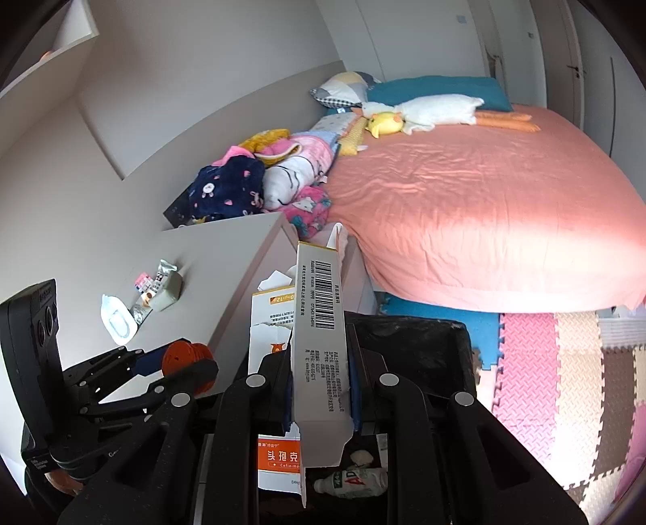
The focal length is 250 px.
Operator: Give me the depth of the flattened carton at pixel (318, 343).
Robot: 9.3 centimetres.
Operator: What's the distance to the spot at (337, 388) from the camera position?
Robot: 8.6 centimetres.
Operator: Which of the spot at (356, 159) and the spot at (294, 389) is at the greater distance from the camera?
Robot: The spot at (356, 159).
